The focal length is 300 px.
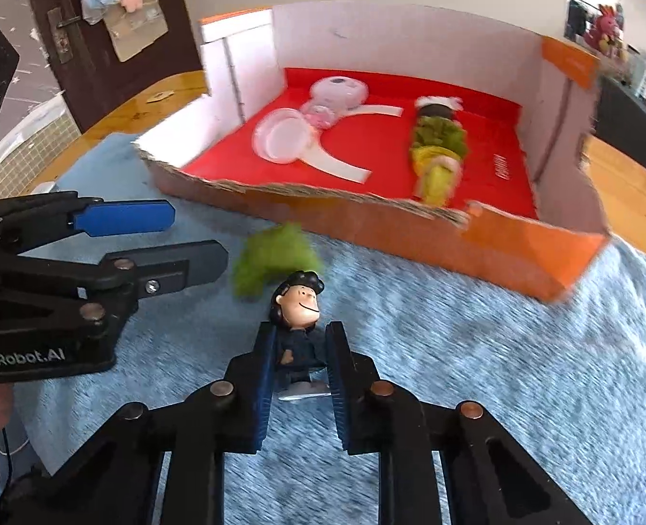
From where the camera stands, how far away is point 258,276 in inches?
5.40

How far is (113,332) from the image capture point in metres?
0.06

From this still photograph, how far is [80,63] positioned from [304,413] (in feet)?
4.50

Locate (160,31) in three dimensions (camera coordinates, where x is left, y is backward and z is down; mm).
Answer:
(759, -943, -1125)

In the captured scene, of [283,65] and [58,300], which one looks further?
[283,65]

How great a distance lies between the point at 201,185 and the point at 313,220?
6.5cm

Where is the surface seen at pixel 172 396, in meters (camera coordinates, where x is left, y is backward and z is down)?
(0.067, -0.113, 0.062)

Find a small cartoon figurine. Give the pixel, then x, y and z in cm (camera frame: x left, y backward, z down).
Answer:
[296, 321], at (1.0, -11.5, 2.4)

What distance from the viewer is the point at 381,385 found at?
0.08 m

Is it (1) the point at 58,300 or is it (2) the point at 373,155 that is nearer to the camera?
(1) the point at 58,300

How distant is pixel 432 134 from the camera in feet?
0.61

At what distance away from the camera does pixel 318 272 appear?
140mm

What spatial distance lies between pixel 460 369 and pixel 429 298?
37mm

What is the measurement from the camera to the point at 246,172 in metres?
0.20

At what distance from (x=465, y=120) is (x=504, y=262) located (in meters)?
0.19

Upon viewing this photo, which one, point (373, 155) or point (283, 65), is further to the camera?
point (283, 65)

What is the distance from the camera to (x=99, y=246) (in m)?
0.17

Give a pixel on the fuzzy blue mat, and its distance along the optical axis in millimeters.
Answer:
(493,381), 106 millimeters

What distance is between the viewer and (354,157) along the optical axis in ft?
0.67
